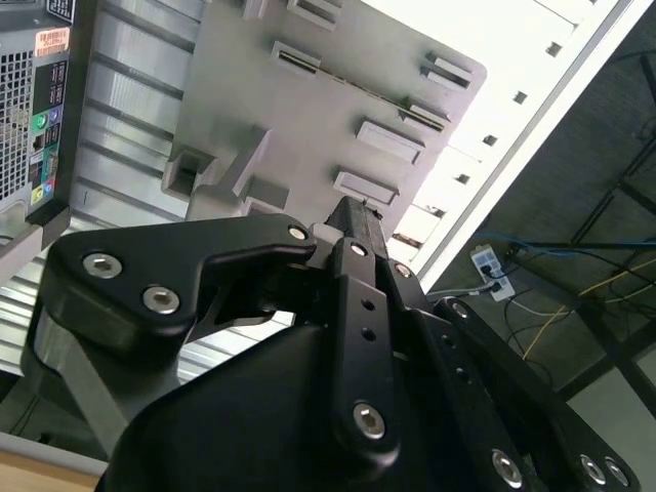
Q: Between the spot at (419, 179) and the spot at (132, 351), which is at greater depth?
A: spot at (419, 179)
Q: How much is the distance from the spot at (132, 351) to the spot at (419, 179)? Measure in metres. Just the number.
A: 0.324
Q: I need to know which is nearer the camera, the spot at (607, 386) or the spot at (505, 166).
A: spot at (505, 166)
